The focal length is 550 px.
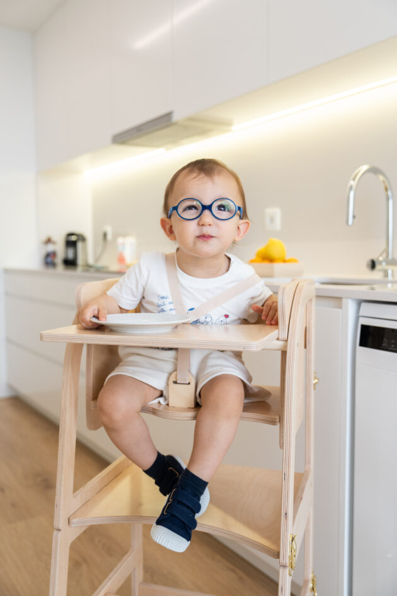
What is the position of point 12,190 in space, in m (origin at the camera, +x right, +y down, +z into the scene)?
(-1.17, -0.68, 3.48)

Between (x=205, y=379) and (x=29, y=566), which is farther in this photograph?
(x=29, y=566)

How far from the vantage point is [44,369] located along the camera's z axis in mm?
2932

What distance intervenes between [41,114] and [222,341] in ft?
10.0

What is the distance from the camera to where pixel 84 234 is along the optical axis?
3.69 meters

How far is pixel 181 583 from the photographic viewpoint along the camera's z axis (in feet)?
4.97

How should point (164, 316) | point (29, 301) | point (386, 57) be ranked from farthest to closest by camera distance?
point (29, 301)
point (386, 57)
point (164, 316)

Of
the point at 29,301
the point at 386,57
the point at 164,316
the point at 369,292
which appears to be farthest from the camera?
the point at 29,301

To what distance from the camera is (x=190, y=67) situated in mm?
2012

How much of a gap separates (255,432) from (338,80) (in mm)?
1069

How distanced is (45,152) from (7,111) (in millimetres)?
362

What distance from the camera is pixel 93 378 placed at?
111 centimetres

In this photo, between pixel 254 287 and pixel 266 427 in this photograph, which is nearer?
pixel 254 287

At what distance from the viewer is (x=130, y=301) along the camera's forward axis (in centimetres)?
117

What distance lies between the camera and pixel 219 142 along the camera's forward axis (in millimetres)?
2424

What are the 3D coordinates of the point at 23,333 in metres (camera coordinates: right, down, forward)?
(-1.03, 0.21, 3.24)

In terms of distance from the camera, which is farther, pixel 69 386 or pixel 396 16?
pixel 396 16

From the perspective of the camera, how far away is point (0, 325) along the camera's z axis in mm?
3500

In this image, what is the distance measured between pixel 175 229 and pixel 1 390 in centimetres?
289

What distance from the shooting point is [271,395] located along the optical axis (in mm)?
1126

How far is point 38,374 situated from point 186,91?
176 cm

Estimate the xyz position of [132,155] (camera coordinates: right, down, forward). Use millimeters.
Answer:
(-353, -764, 2957)

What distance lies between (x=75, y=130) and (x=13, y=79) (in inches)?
32.5
